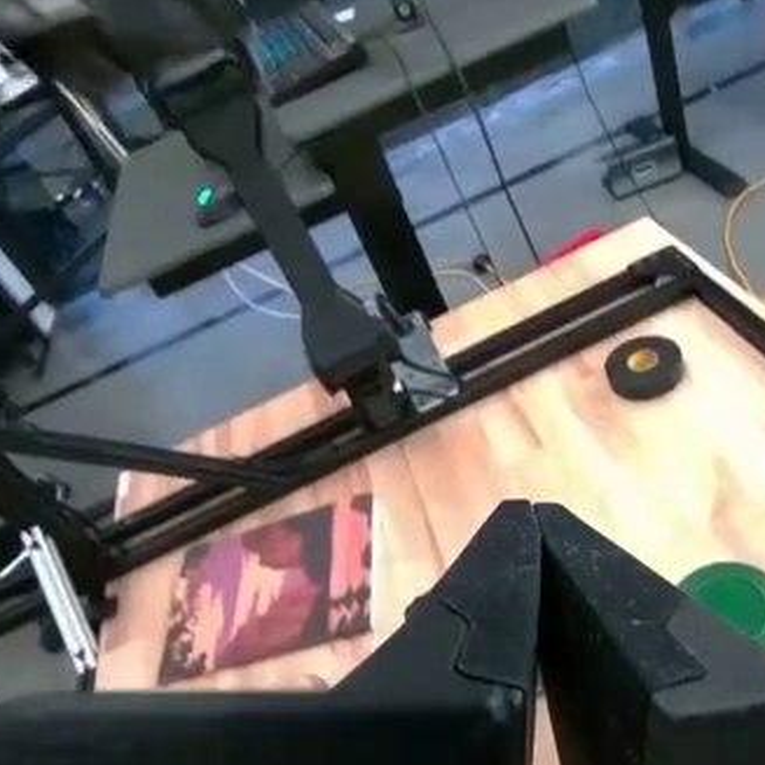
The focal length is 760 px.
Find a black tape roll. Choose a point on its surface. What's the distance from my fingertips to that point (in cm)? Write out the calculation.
Where the fingertips would meet: at (538, 532), depth ≈ 10.9 cm
Black tape roll: at (644, 366), depth ≈ 76.5 cm
Forward = object depth - fingertip depth = 76.5 - 10.9 = 65.6 cm
Right of the fingertips ≈ 17.1 cm
Down from the fingertips ≈ -5.6 cm
Total distance = √(forward² + right² + down²) = √(65.6² + 17.1² + (-5.6)²) = 68.0 cm
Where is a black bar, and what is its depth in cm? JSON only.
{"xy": [352, 162], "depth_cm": 103.9}
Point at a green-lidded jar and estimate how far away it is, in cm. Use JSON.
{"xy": [733, 588], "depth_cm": 29.6}
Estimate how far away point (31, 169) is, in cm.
309.4
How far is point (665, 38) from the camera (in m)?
2.478
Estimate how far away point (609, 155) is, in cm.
286.3
